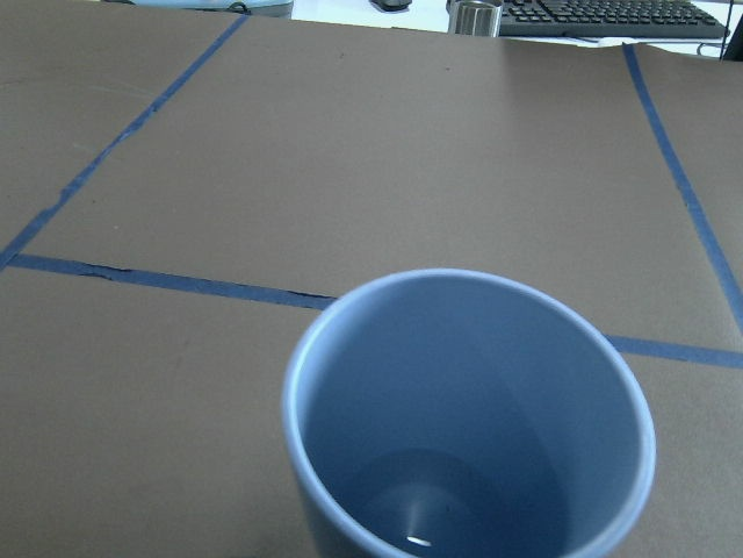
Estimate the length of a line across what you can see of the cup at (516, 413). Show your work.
True size ≈ 7.9 cm
Edges: (282, 413), (649, 413)
Apparent size = 649 - 282 = 367 px
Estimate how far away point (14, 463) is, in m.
0.211
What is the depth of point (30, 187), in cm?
34.6
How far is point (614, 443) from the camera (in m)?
0.123
